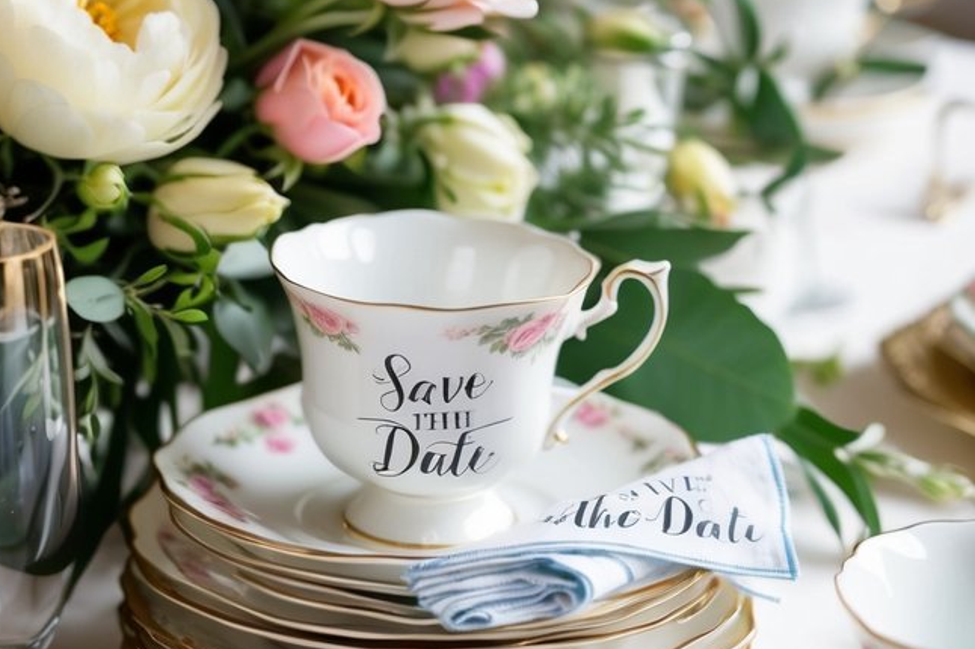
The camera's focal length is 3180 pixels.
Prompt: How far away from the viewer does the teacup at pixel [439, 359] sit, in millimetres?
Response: ~922 millimetres

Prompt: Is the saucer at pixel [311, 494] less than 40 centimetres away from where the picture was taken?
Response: no

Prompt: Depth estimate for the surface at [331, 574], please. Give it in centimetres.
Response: ~91.9 centimetres

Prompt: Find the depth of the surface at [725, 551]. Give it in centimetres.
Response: ~92.0 centimetres

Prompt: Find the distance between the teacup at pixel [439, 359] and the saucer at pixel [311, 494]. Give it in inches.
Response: ~3.2 inches

